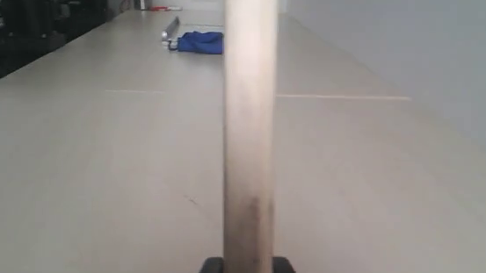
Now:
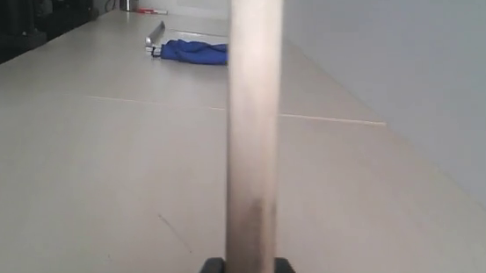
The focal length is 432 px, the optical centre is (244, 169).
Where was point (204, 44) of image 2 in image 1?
[219, 34]
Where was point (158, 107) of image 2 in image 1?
[178, 96]
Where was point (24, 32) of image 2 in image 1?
[43, 35]
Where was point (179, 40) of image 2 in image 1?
[195, 32]
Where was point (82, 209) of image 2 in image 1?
[109, 194]
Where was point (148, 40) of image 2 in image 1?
[165, 35]
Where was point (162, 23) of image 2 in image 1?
[176, 18]
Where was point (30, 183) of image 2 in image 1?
[58, 172]
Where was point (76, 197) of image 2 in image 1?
[103, 183]
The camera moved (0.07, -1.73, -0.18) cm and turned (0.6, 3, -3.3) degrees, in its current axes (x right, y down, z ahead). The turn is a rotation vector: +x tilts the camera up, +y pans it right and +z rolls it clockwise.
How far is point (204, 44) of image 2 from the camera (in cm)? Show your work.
In image 1: (219, 34)
Lens distortion: small
Without the rotation = (219, 34) rotated by (-0.6, -3, 3.3) degrees = (204, 37)
Parallax in y = 37 − 44 = -7 px, too small to triangulate
Depth by eye ≈ 105.9 cm
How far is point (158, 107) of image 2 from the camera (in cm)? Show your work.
In image 1: (178, 96)
Lens distortion: small
Without the rotation = (178, 96) rotated by (-0.6, -3, 3.3) degrees = (159, 96)
Parallax in y = 96 − 107 = -11 px
Pixels from centre = 96 − 169 = -73 px
Depth = (focal length × move down − pixels from centre × move ahead) ÷ parallax = (432 × (-1.73) − (-73) × (-0.18)) ÷ (-11) = (-747.36 − 13.14) ÷ (-11) = -760.5 ÷ (-11) = 69.1 cm
